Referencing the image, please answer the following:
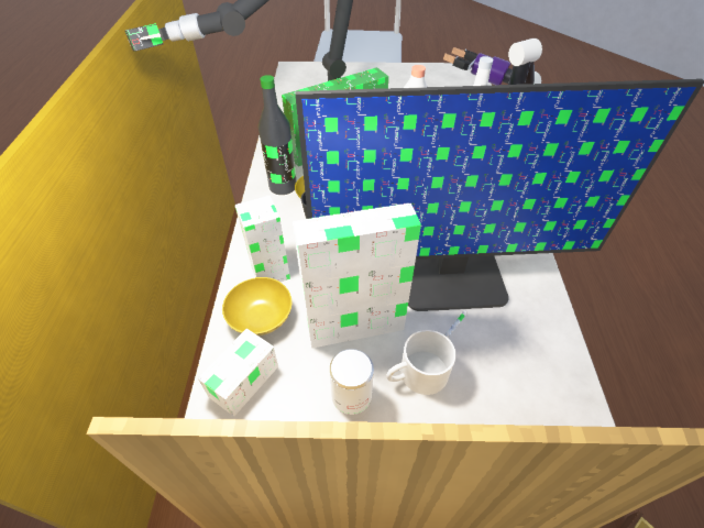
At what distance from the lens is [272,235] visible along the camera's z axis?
890mm

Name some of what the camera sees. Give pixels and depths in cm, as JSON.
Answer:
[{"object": "box", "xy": [142, 33], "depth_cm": 102.5}, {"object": "monitor", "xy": [487, 168], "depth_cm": 77.5}, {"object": "bowl", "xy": [257, 306], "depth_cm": 95.6}]

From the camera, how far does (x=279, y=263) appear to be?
0.957 m

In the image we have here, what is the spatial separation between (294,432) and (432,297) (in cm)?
51.2

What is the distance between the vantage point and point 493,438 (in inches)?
20.70

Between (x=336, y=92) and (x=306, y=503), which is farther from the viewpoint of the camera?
(x=306, y=503)

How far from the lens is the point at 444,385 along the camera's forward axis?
2.752ft

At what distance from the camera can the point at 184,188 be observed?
1583mm

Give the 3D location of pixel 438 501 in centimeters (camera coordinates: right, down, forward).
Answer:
(14.0, 38.5, 73.4)

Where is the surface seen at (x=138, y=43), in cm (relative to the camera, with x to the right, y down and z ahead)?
(-48.7, -50.2, 102.8)

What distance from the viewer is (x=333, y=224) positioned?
693 millimetres

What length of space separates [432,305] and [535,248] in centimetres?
24.3

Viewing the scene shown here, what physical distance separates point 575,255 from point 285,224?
1.488 meters

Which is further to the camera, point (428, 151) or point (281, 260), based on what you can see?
point (281, 260)

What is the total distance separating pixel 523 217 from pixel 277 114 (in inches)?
23.03

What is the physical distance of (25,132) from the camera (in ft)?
2.762

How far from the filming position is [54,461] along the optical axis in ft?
3.016

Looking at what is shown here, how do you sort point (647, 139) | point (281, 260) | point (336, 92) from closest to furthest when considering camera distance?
point (336, 92) < point (647, 139) < point (281, 260)
